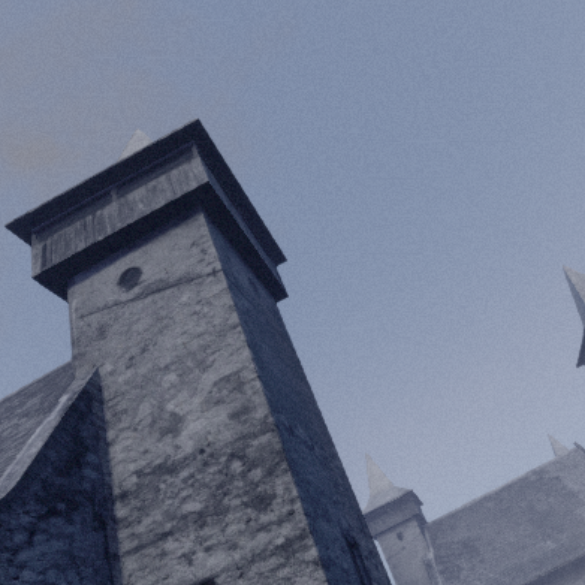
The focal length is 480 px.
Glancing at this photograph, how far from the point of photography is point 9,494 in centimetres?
532

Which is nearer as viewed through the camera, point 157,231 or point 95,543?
point 95,543

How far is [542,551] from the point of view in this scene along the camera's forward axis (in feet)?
84.1

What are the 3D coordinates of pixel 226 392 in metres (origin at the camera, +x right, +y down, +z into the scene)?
(-0.93, 1.48, 6.93)

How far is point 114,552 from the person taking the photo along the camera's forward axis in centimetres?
613

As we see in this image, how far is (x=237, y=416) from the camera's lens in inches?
261

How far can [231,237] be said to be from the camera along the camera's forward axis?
10442 millimetres

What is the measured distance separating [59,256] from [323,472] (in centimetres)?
646

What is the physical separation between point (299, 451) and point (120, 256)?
539 centimetres

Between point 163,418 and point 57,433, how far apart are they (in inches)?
53.2

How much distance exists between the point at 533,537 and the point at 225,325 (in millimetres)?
28856

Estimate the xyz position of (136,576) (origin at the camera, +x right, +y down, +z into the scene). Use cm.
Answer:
(-195, 360, 590)

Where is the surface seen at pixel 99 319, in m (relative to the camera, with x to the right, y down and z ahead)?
(-3.41, 0.55, 8.97)

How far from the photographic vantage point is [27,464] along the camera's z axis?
19.1ft

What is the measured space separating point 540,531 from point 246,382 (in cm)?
2899

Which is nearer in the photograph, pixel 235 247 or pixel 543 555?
pixel 235 247

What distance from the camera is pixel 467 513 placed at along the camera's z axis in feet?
102

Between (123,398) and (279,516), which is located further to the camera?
(123,398)

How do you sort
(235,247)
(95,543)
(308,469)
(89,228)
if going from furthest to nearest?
(235,247) > (89,228) > (308,469) > (95,543)

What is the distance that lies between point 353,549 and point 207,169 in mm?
7473

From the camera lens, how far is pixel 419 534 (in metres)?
30.8

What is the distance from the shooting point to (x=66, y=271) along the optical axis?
32.4ft

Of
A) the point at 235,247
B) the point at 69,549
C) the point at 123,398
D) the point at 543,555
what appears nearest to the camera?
the point at 69,549
